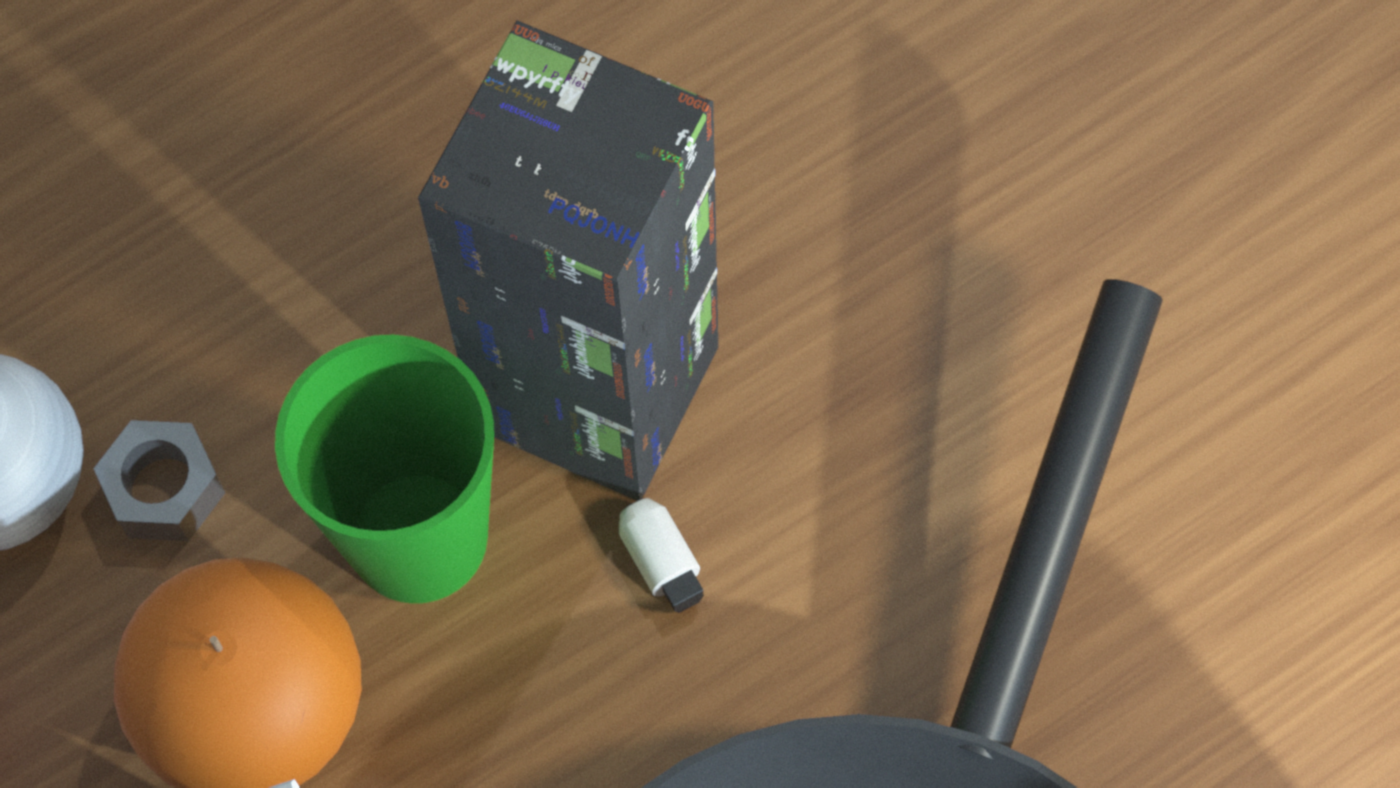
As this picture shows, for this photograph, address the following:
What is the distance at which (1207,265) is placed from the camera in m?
1.074

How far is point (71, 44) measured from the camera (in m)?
1.116

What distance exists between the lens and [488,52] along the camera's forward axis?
1112mm

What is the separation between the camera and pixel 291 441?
951 millimetres

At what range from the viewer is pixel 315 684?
952 mm

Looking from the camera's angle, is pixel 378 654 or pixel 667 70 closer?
pixel 378 654

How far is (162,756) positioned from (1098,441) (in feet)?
1.099

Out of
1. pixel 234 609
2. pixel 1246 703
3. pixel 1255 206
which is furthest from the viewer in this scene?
pixel 1255 206

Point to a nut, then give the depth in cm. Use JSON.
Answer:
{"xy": [142, 453], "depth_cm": 104.0}

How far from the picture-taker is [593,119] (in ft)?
2.873

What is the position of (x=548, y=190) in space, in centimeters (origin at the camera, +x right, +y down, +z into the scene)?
(-4.6, -6.2, 86.7)

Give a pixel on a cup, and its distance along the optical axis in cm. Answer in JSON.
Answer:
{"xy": [393, 462], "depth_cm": 103.1}

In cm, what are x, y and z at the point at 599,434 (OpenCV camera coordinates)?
(-3.5, 1.4, 99.3)

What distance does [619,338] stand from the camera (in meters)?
0.898

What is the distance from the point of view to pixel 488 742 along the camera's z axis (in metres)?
1.011

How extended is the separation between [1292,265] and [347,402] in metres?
0.361

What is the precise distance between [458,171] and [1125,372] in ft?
0.843

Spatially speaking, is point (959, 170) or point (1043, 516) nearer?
point (1043, 516)

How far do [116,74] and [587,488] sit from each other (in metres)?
0.254
